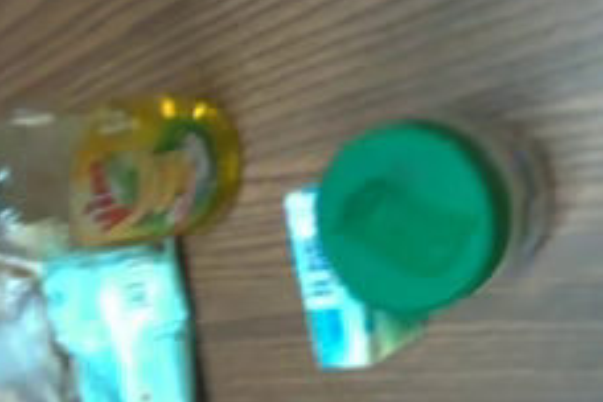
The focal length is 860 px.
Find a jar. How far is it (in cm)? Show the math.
Location: (432, 191)
Edge pixels: (392, 126), (475, 291)
Size in the image = √((475 - 392)² + (291 - 126)²) = 185 px
Actual size ≈ 6.1 cm
Distance = focal length · actual size / size in the image = 860 · 6.1 / 185 = 28.4 cm
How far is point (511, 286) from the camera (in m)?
0.366
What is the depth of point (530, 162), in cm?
32.9
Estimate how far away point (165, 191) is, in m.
0.363
